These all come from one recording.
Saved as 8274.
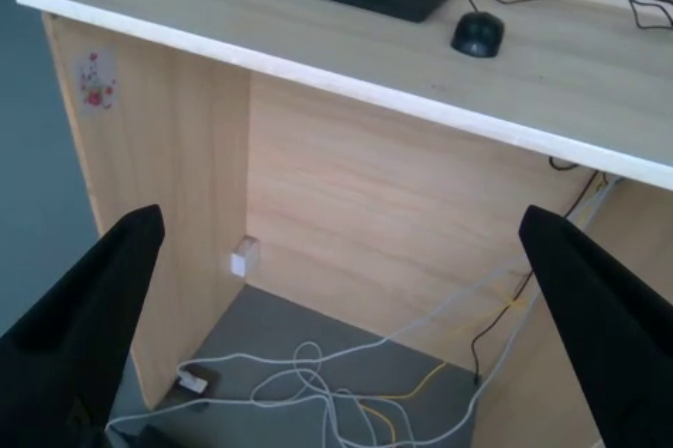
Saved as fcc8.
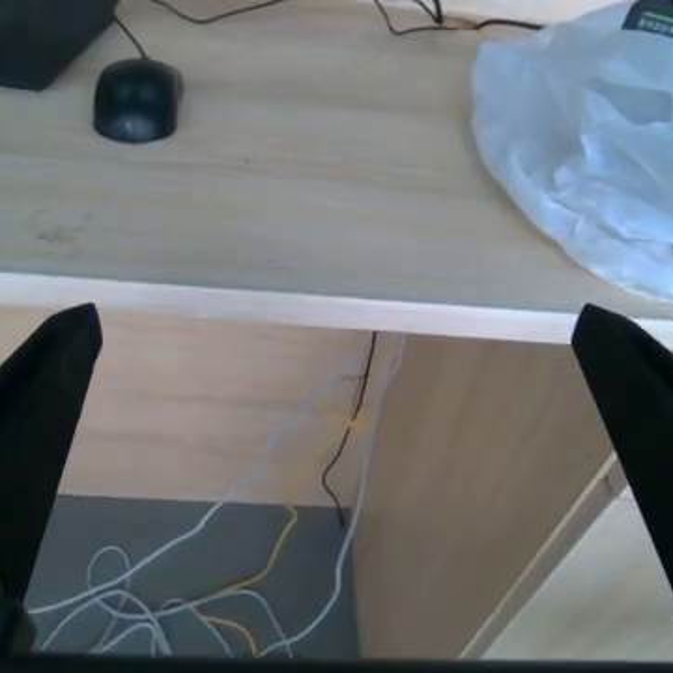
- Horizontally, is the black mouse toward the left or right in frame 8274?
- Right.
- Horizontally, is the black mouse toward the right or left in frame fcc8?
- Left.
